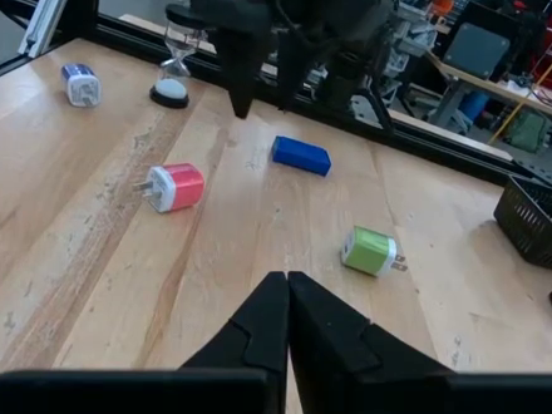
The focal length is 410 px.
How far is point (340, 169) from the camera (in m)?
0.479
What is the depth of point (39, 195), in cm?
28.6
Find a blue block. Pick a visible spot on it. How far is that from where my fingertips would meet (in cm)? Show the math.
Where the fingertips would meet: at (284, 286), depth ≈ 10.9 cm
Blue block: at (295, 153), depth ≈ 43.5 cm
Forward = object depth − fingertip depth = 43.5 − 10.9 = 32.6 cm
Right of the fingertips ≈ 4.3 cm
Down from the fingertips ≈ -8.7 cm
Straight-line distance = √(forward² + right² + down²) = √(32.6² + 4.3² + (-8.7)²) = 34.0 cm
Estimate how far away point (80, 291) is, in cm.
23.5
